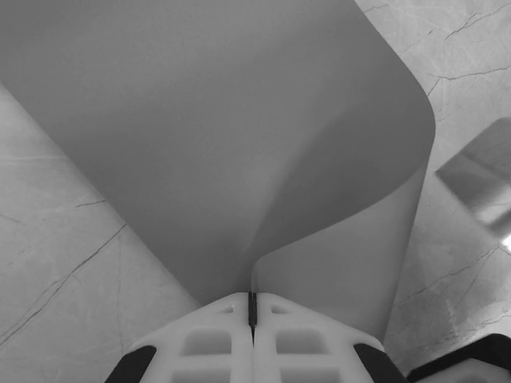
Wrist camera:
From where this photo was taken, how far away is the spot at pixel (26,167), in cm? about 7.0 centimetres
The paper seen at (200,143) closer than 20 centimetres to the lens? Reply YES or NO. YES
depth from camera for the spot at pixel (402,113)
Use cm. about 11.4 centimetres
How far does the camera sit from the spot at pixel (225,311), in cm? about 7.8 centimetres
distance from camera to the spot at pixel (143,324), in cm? about 8.3 centimetres
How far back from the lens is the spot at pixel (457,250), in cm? about 13.5 centimetres
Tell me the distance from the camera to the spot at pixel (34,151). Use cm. about 7.0 centimetres
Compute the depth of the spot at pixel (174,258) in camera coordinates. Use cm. about 8.4 centimetres
